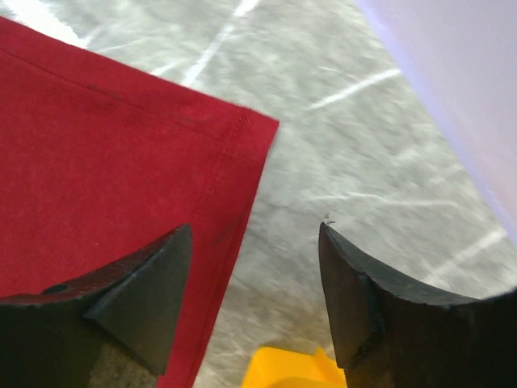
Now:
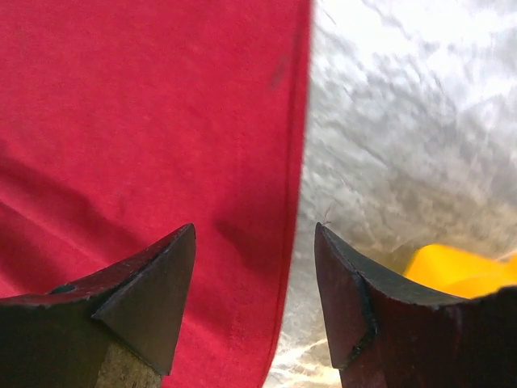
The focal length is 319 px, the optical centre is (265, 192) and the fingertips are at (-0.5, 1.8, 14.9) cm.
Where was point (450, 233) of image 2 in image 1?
[292, 336]
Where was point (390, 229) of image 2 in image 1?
[249, 336]
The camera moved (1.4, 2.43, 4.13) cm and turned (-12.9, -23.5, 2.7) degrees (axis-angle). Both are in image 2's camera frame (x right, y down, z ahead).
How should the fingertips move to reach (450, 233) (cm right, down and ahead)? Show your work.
Match in image 1: (292, 336)
Lens distortion: small
Without the rotation = (292, 336) rotated by (12.9, 23.5, -2.7) degrees = (435, 263)
Shift in y = 263 - 233 = 30 px
Pixels from centre = 263 - 192 = 71 px
Depth = (focal length × move down - pixels from centre × move ahead) / shift = (319 × 2.43 - 71 × 4.13) / 30 = (775.17 - 293.23) / 30 = 481.94 / 30 = 16.1 cm
Right of the camera ≈ 9.5 cm
Down from the camera ≈ 2.1 cm
Offset = (right, down, depth) - fingertips = (9.5, 2.1, 16.1) - (-0.5, 1.8, 14.9) = (10.0, 0.3, 1.2) cm
Between the fingers? no
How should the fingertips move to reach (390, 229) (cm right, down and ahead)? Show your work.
Match in image 1: (249, 336)
Lens distortion: small
Without the rotation = (249, 336) rotated by (12.9, 23.5, -2.7) degrees = (387, 260)
Shift in y = 260 - 229 = 31 px
Pixels from centre = 260 - 192 = 68 px
Depth = (focal length × move down - pixels from centre × move ahead) / shift = (319 × 2.43 - 68 × 4.13) / 31 = (775.17 - 280.84) / 31 = 494.33 / 31 = 15.9 cm
Right of the camera = (x - centre x) × depth / focal length = (390 - 265) × 15.9 / 319 = 6.2 cm
Down from the camera = (y - centre y) × depth / focal length = (229 - 192) × 15.9 / 319 = 1.8 cm
Offset = (right, down, depth) - fingertips = (6.2, 1.8, 15.9) - (-0.5, 1.8, 14.9) = (6.7, 0.0, 1.0) cm
Between the fingers? no
